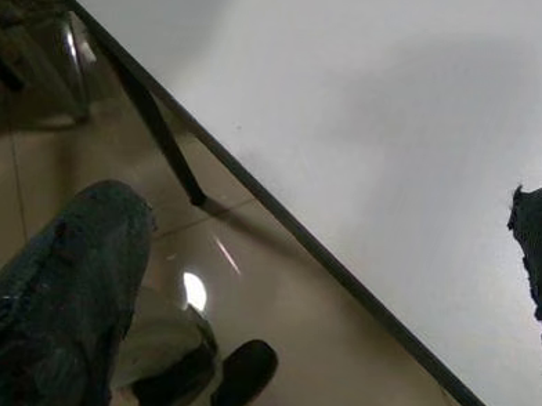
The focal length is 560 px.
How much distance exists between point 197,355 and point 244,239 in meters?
0.28

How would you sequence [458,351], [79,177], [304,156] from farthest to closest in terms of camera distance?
[79,177], [304,156], [458,351]

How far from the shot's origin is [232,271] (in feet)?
3.02

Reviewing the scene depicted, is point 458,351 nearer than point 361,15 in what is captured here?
Yes

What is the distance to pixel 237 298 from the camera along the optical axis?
2.965 feet

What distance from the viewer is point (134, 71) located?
0.22 m

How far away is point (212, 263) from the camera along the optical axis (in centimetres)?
92.9

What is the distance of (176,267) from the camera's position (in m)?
0.94

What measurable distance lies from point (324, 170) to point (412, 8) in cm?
7.1

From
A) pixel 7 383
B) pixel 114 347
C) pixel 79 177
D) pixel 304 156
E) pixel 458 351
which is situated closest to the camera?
pixel 7 383

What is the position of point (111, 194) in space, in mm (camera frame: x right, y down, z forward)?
(-26, -2, 93)

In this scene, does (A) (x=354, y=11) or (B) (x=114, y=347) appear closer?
(B) (x=114, y=347)

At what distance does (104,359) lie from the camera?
3.14 inches

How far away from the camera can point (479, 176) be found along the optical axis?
6.67 inches

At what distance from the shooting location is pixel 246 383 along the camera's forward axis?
828 millimetres

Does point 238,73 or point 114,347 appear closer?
point 114,347

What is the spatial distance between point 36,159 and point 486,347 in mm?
1053

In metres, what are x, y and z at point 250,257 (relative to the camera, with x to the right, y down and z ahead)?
(-0.033, 0.087, 0.924)

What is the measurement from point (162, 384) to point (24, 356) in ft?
2.00

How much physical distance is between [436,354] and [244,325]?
756 mm

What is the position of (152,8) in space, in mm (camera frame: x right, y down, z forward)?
(-46, -75, 218)

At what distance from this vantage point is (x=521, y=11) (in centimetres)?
19.0
